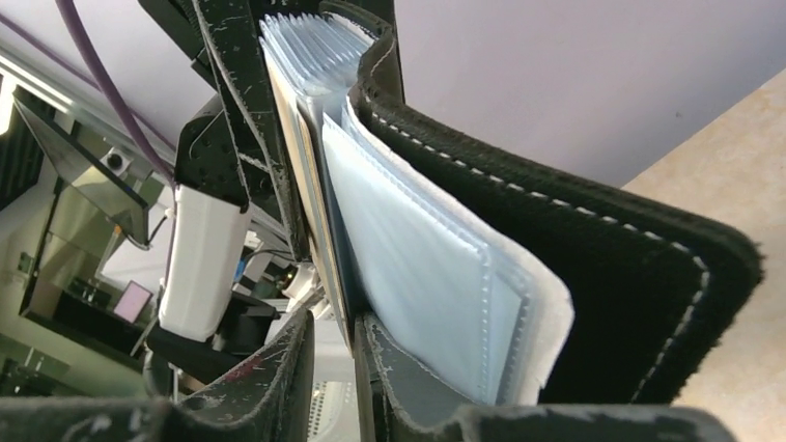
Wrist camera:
> Need to know: does aligning with the black card holder at (658, 269) require a leftward move of the jaws?
a) Yes
b) No
b)
